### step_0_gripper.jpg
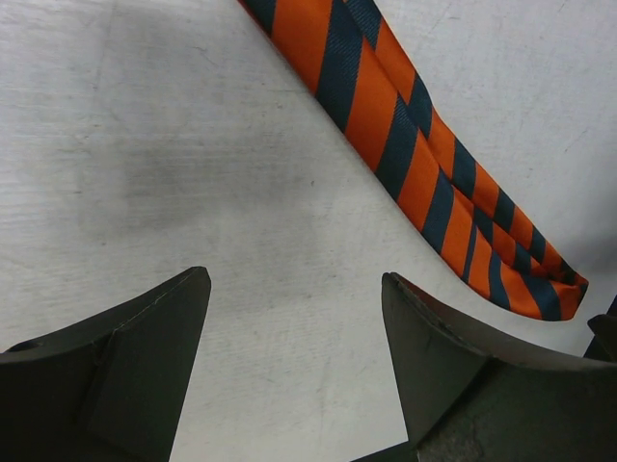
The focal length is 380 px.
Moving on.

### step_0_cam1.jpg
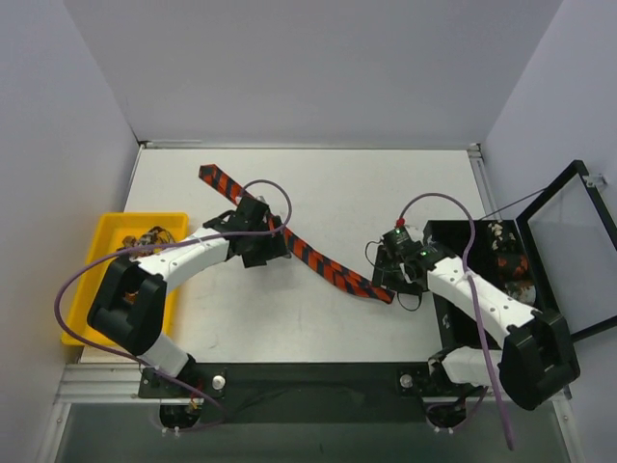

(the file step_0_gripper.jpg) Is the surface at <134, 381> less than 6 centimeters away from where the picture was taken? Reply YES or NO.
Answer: NO
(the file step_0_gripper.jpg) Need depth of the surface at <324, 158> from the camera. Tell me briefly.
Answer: Looks like 20.0 centimeters.
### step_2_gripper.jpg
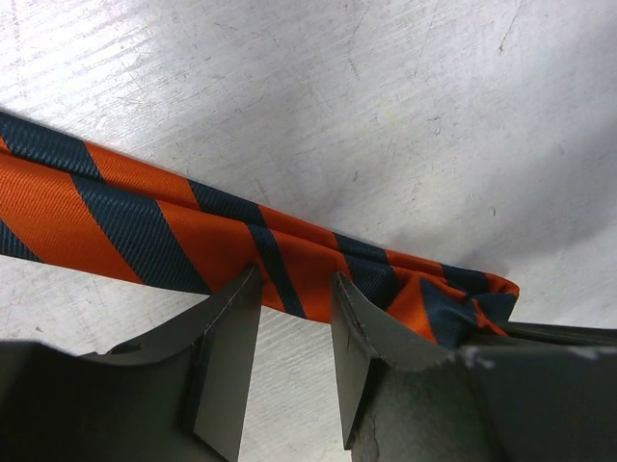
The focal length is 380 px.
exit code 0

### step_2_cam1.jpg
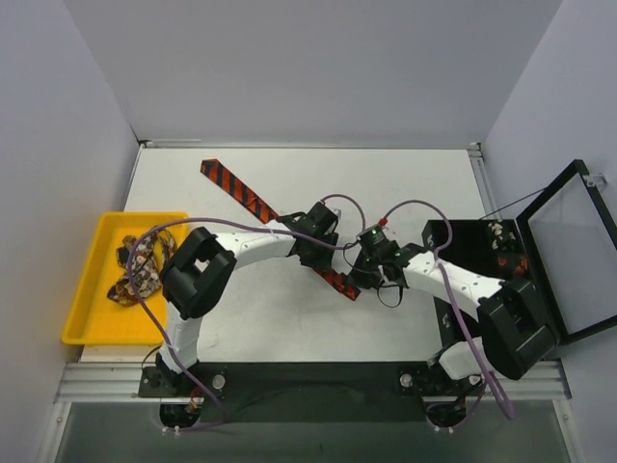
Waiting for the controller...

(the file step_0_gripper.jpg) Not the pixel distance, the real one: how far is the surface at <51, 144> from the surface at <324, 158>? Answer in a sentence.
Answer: That's roughly 12.2 centimeters.
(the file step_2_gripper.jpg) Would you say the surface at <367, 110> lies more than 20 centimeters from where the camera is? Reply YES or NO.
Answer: NO
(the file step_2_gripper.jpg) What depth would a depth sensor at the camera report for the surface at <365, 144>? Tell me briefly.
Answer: Maybe 14.2 centimeters.
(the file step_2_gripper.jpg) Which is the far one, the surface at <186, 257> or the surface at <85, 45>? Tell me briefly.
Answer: The surface at <186, 257>.
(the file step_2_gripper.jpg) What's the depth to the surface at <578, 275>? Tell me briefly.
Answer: 20.7 centimeters from the camera.
